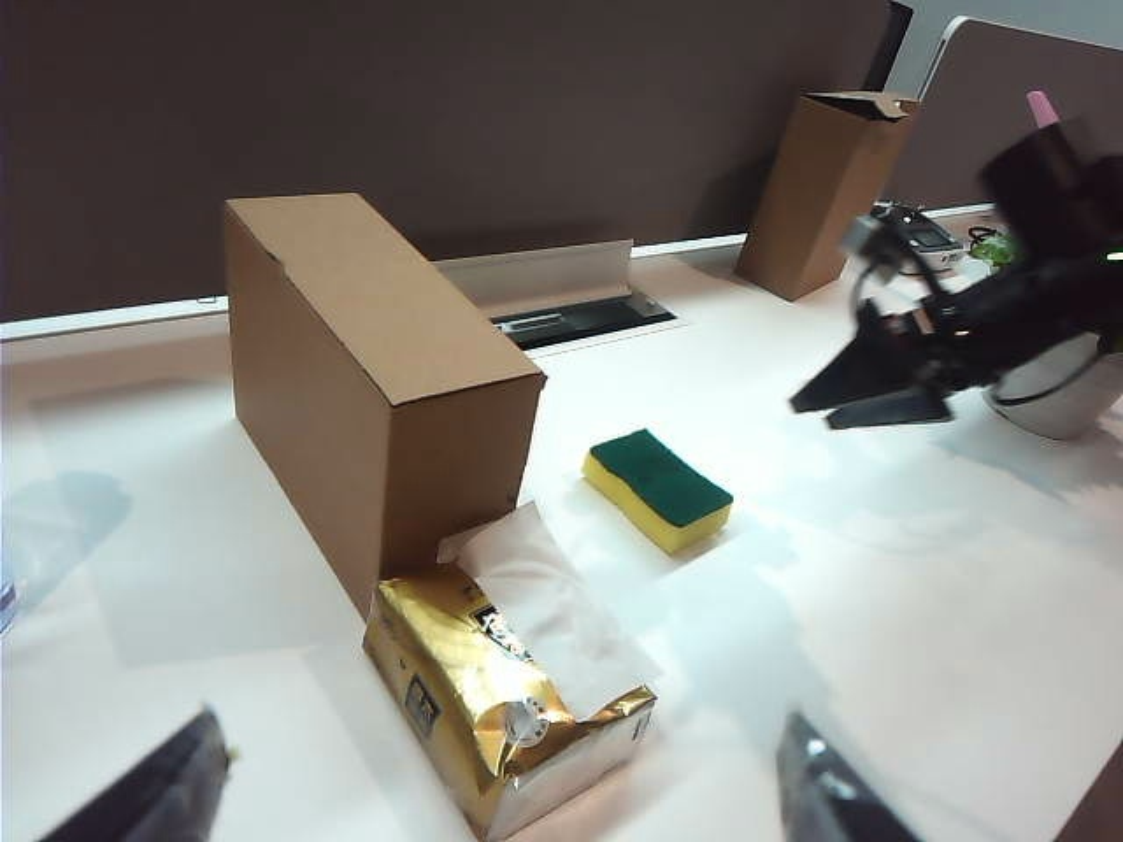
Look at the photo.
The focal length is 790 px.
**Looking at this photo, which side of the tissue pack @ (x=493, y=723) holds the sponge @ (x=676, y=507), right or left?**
Right.

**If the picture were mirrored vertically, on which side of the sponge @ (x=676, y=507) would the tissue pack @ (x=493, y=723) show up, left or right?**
Left.

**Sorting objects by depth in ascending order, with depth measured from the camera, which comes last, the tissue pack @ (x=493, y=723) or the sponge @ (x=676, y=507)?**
The sponge.

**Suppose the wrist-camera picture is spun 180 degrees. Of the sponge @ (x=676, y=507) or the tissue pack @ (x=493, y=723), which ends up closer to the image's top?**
The tissue pack.

